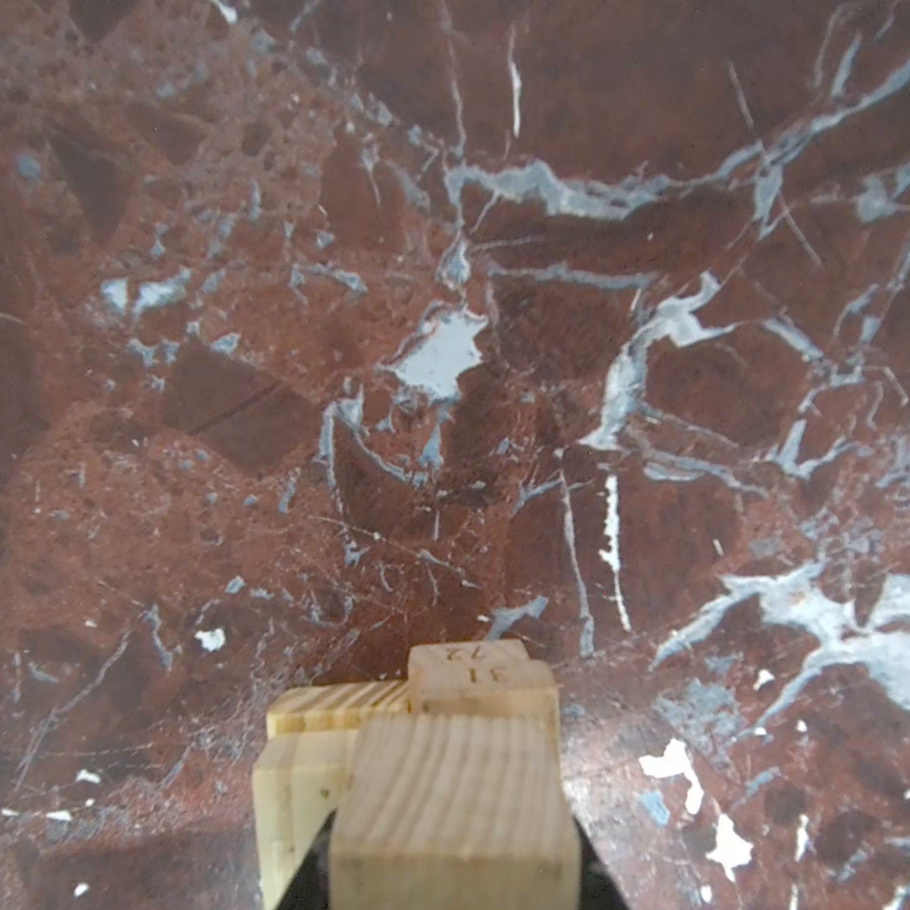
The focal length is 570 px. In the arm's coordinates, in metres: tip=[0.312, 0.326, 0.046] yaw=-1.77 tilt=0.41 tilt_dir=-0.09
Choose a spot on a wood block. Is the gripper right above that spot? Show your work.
Wood block: at (456, 860)
Spot straight below the gripper: (436, 837)
Error right in the picture ≈ 0.004 m
Error up in the picture ≈ 0.013 m (measured parallel to the ground, though from here the point appears below the landing spot)
Picture right, in the arm's axes = (cos(yaw), sin(yaw)) = (cos(-1.77), sin(-1.77)) = (-0.198, -0.980)
Picture up, in the arm's axes = (-sin(yaw), cos(yaw)) = (0.980, -0.198)
Move = error right · picture right + error up · picture up = 0.004 · (-0.198, -0.980) + 0.013 · (0.980, -0.198) = (0.012, -0.006) m
Target = tip + move = (0.312, 0.326) + (0.012, -0.006) = (0.324, 0.320) m
Distance to move = √(0.012² + (-0.006)²) = 0.013 m
Lined up (within 0.02 m)? 0.013 < 0.02, so yes
